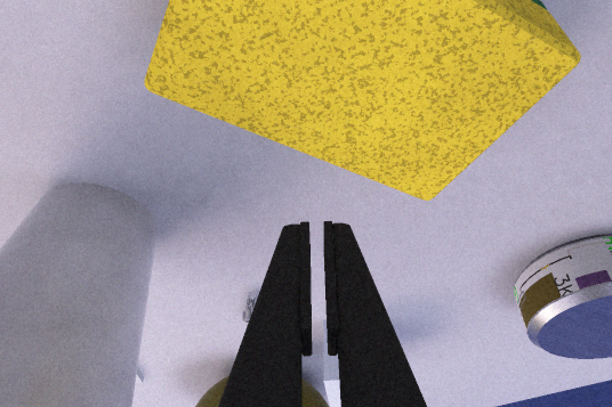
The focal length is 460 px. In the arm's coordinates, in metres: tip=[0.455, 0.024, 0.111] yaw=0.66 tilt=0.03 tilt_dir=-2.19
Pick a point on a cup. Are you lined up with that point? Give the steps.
Cup: at (53, 330)
Spot straight below the gripper: (318, 94)
Offset right in the picture ≈ -0.097 m
Offset up in the picture ≈ -0.071 m
Picture right, in the arm's axes = (cos(yaw), sin(yaw)) = (cos(0.66), sin(0.66)) = (0.790, 0.613)
Picture up, in the arm's axes = (-sin(yaw), cos(yaw)) = (-0.613, 0.790)
Move = offset right * picture right + offset up * picture up = -0.097 * (0.790, 0.613) + (-0.071) * (-0.613, 0.790) = (-0.033, -0.116) m
Target = tip + move = (0.455, 0.024) + (-0.033, -0.116) = (0.422, -0.092) m
Distance to move = sqrt((-0.033)^2 + (-0.116)^2) = 0.121 m
Lined up (within 0.02 m)? 0.121 >= 0.02, so no
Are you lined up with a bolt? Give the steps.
Bolt: at (249, 307)
Spot straight below the gripper: (318, 94)
Offset right in the picture ≈ -0.048 m
Offset up in the picture ≈ -0.186 m
Picture right, in the arm's axes = (cos(yaw), sin(yaw)) = (cos(0.66), sin(0.66)) = (0.790, 0.613)
Picture up, in the arm's axes = (-sin(yaw), cos(yaw)) = (-0.613, 0.790)
Move = offset right * picture right + offset up * picture up = -0.048 * (0.790, 0.613) + (-0.186) * (-0.613, 0.790) = (0.076, -0.176) m
Target = tip + move = (0.455, 0.024) + (0.076, -0.176) = (0.531, -0.152) m
Distance to move = sqrt(0.076^2 + (-0.176)^2) = 0.192 m
Lined up (within 0.02 m)? 0.192 >= 0.02, so no
